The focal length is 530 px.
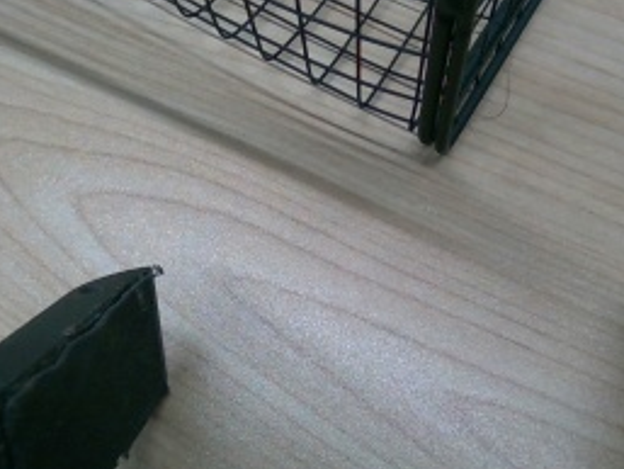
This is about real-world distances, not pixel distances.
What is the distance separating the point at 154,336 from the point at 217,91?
2.74 inches

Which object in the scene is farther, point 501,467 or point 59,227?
point 59,227

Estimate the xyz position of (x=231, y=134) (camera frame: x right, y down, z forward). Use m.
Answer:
(-0.018, -0.023, 0.124)

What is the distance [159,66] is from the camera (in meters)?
0.136

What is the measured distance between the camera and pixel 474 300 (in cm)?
10.0

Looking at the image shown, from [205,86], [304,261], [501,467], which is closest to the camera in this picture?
[501,467]

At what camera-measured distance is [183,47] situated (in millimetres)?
139

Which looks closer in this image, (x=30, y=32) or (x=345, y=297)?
(x=345, y=297)

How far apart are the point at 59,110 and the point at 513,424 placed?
0.122 meters

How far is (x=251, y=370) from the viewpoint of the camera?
0.323ft

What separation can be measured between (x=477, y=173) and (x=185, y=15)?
87 mm

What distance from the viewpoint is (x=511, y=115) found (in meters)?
0.119

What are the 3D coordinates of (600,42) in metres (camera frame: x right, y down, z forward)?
(0.073, -0.048, 0.127)

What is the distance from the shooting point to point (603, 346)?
9.2 centimetres

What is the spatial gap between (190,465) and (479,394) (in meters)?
0.052

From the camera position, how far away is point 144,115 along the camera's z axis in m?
0.130

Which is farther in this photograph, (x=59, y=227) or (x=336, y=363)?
(x=59, y=227)

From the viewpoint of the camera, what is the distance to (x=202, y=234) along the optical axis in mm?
113

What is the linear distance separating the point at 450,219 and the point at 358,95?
37 mm

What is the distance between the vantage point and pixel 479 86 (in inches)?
4.78

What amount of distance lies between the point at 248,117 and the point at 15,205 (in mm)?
54

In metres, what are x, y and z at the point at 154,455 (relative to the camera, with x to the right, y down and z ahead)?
(-0.027, 0.038, 0.094)

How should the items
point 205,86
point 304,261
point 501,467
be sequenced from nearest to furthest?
point 501,467, point 304,261, point 205,86
